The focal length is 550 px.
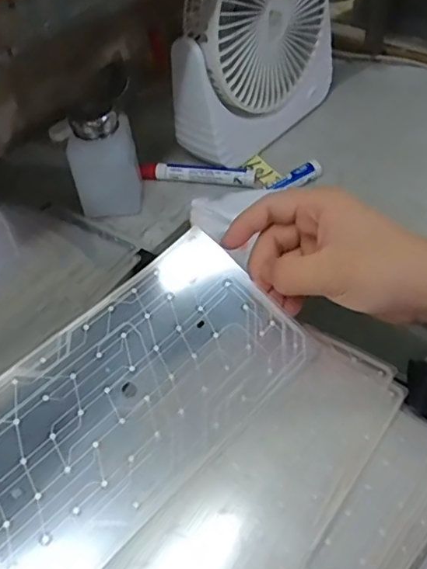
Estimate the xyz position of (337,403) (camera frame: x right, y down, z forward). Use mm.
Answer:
(74, 71, 335)

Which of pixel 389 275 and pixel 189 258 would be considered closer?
pixel 389 275

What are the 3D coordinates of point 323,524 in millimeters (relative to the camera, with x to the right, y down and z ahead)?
(57, 125, 296)

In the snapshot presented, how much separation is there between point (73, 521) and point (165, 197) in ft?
1.040

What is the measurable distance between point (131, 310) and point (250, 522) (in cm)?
13.8

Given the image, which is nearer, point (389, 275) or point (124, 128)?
point (389, 275)

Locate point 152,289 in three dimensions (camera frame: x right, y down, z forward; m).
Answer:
(-0.039, 0.003, 0.351)

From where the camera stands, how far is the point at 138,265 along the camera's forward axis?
1.521 ft

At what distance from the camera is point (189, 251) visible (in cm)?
36.2

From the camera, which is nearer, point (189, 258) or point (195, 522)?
point (195, 522)

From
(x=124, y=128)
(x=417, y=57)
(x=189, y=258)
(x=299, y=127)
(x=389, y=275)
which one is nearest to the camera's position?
(x=389, y=275)

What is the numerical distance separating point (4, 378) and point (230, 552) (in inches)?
5.96

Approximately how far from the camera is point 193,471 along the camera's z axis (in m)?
0.309

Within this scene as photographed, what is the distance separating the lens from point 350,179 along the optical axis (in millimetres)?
524

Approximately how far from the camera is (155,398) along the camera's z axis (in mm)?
327

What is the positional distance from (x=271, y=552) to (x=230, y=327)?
12.5cm

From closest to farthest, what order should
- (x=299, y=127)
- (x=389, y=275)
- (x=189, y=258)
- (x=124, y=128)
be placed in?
(x=389, y=275), (x=189, y=258), (x=124, y=128), (x=299, y=127)

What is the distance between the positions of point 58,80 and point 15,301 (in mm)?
357

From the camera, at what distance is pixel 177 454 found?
12.37 inches

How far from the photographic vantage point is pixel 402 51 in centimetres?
69.6

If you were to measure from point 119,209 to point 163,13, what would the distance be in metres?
0.321

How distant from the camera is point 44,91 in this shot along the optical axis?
25.66 inches

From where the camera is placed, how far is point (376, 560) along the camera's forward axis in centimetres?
29.0
